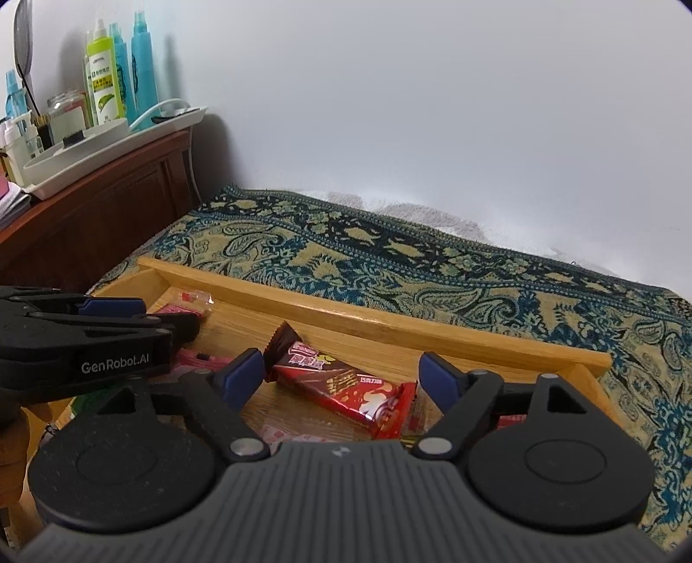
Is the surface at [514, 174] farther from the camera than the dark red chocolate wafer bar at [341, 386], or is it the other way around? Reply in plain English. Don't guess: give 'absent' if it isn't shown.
The surface at [514, 174] sits farther back.
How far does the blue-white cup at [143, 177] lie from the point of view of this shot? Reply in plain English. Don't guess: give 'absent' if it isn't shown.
absent
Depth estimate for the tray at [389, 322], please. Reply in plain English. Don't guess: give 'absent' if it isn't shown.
Somewhere near 7.5 inches.
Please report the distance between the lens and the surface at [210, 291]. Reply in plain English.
I'd estimate 9.1 inches.
